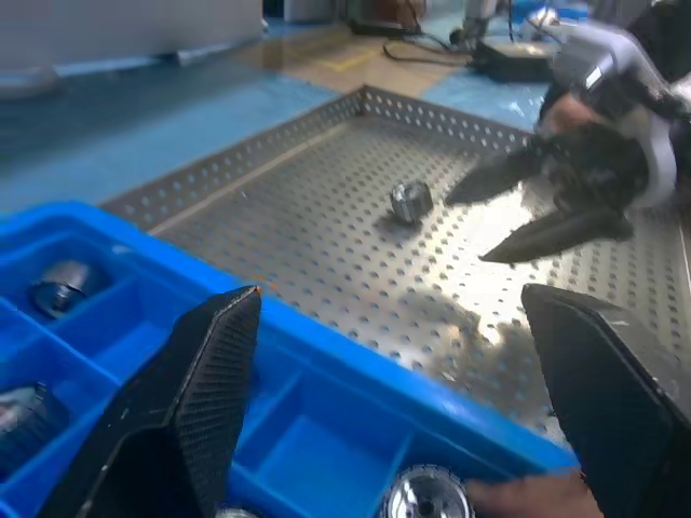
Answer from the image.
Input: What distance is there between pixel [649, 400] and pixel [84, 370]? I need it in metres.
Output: Looks like 0.222 m.
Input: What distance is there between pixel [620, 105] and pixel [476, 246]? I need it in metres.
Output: Looks like 0.162 m.
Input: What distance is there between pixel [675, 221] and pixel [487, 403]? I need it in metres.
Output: Looks like 0.351 m.
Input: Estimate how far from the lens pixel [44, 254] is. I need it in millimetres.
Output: Its depth is about 249 mm.
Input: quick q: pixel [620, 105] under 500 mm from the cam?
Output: Yes
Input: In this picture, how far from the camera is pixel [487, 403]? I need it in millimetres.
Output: Close to 243 mm.
